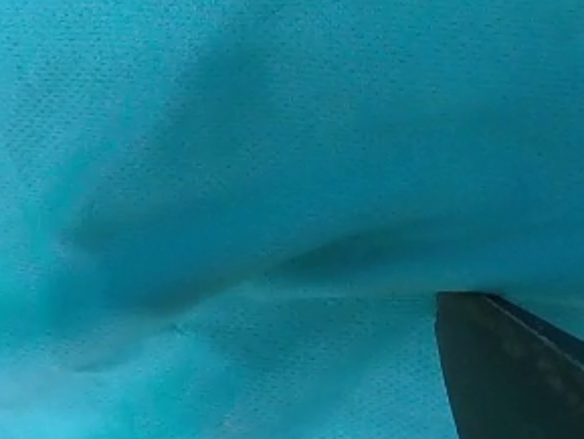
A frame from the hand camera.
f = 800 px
Find the distance between point (215,9) and point (33,385). Measure in centimetres.
10 centimetres

Can you tell me which is farther away, point (33,385) or point (215,9)?
point (33,385)

What's the z-distance of point (376,288) from the camera (centimetres)?
15 centimetres

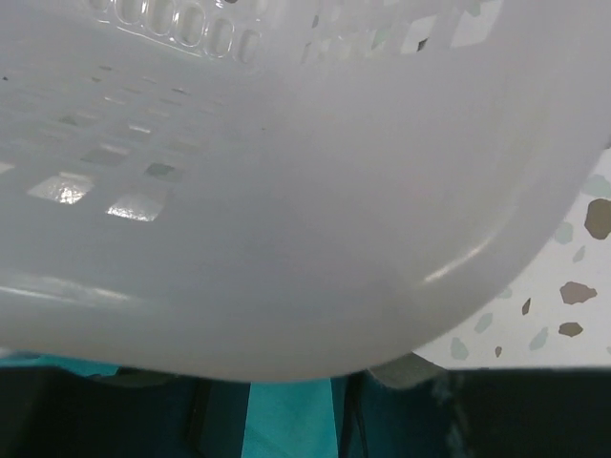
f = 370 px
Find the distance between point (69,378) and point (272,416). Measure in centimetres.
16 centimetres

Can you tell me which is farther away, point (337,59) or point (474,351)?
point (474,351)

What's the z-distance of point (272,416) from the camera (centimetres)?
17 centimetres

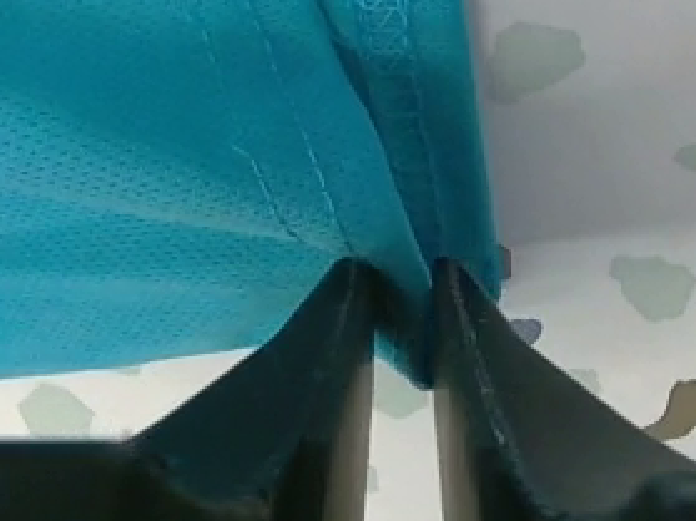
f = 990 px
Find the distance between point (280,98) and point (36,105). Measure in centimetres.
4 centimetres

What's the z-distance of point (120,330) from the camera (centimetres)?
18 centimetres

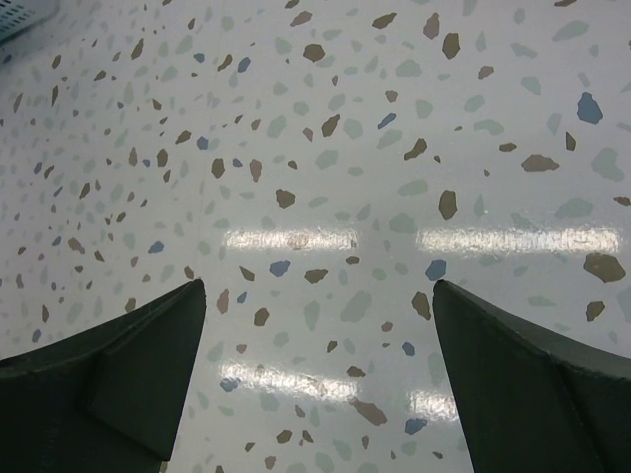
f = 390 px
Find the distance between point (446,36) and point (269,240). Measure in centimetres.
20 centimetres

What's the z-distance of point (269,240) from the camera (centimetres)?
32 centimetres

